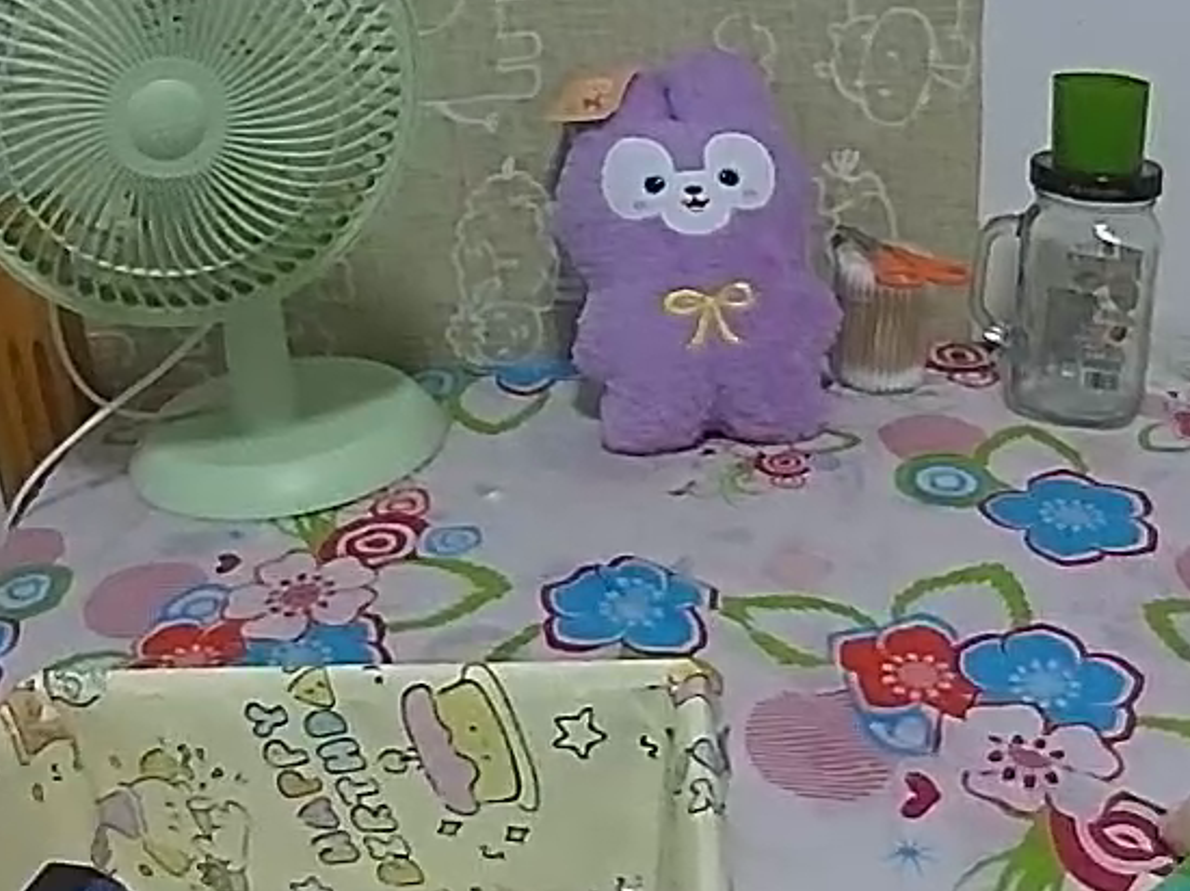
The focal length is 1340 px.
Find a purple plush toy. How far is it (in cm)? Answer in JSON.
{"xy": [684, 197], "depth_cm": 68.7}
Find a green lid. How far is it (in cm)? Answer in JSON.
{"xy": [1093, 111], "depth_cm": 64.9}
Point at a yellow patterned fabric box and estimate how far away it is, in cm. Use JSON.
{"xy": [325, 794], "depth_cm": 35.9}
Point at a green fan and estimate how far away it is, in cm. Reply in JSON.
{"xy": [180, 52], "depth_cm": 50.4}
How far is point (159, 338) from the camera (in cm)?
78.7
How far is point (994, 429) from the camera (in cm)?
71.1
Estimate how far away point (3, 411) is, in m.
0.75
